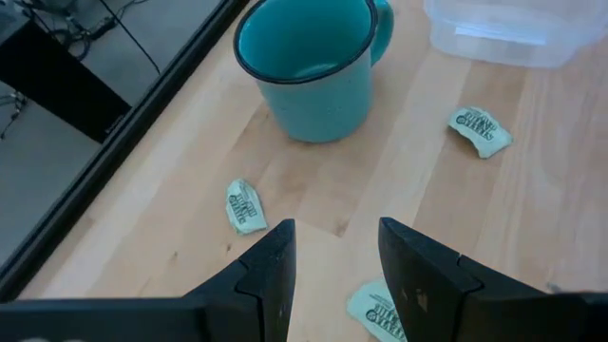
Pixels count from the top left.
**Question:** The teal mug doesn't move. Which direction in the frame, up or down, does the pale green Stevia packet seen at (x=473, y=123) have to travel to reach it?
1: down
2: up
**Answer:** 2

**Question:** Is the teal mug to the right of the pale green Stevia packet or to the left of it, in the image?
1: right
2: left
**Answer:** 2

